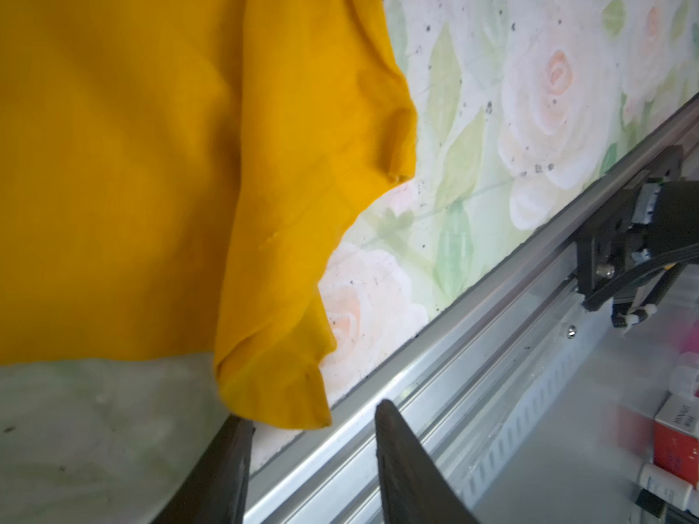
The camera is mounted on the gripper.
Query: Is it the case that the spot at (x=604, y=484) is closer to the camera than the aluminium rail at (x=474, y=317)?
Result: No.
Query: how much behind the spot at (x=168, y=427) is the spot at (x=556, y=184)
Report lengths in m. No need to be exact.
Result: Roughly 0.12 m farther from the camera.
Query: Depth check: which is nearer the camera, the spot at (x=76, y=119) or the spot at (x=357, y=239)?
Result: The spot at (x=76, y=119) is nearer.
